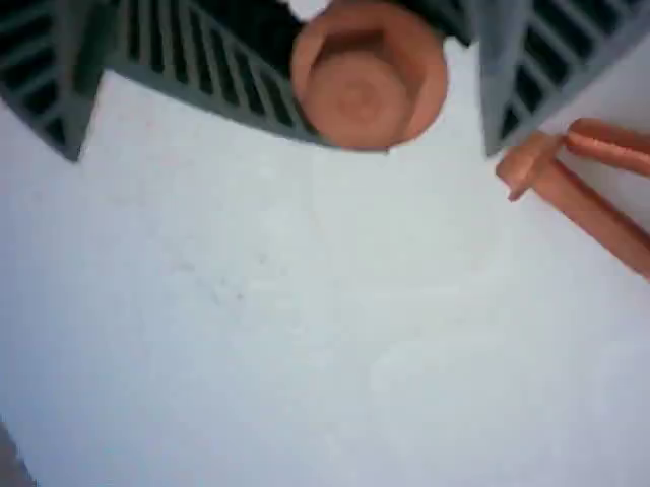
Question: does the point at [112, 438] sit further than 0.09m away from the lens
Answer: yes

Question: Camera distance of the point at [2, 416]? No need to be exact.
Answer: 0.20m

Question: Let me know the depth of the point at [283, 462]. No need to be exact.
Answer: 0.23m

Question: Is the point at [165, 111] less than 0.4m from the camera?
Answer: yes

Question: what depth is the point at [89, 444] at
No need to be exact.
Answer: 0.21m

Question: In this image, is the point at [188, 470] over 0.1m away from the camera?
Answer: yes

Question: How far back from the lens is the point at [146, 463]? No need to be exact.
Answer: 0.21m

